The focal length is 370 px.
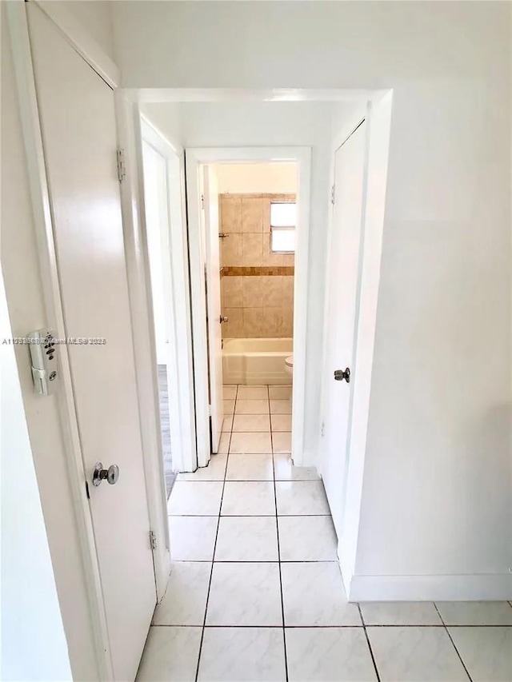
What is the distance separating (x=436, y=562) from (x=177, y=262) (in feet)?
6.41

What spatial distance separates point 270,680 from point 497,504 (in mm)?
1102

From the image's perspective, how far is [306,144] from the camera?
208 centimetres

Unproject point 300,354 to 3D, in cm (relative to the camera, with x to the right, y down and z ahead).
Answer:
(29, 9, 237)

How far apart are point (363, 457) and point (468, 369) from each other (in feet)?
1.70

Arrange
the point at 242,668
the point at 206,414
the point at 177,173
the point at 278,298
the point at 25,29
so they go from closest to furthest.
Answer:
the point at 25,29 < the point at 242,668 < the point at 177,173 < the point at 206,414 < the point at 278,298

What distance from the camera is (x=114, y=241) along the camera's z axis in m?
1.15

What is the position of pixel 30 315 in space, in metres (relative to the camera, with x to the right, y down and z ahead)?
(-0.46, -0.05, 0.76)

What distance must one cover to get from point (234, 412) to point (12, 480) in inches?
105

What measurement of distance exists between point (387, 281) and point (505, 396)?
0.65 meters

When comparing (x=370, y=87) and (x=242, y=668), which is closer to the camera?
(x=370, y=87)

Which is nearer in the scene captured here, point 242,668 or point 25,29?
point 25,29

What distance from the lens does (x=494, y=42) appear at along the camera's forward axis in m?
1.12

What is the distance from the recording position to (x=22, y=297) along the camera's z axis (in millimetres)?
734

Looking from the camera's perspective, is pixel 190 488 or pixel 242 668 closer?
pixel 242 668

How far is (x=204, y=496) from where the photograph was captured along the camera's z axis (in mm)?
2264

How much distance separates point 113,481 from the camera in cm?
104

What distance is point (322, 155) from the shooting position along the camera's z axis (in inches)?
82.5

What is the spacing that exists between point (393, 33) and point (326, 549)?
6.99ft

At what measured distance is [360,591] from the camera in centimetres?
160

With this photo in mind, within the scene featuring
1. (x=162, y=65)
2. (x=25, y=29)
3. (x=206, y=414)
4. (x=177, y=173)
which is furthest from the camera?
(x=206, y=414)

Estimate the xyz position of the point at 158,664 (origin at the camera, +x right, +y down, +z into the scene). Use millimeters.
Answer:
(-361, 1203, 1372)

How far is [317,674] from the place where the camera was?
1338 mm
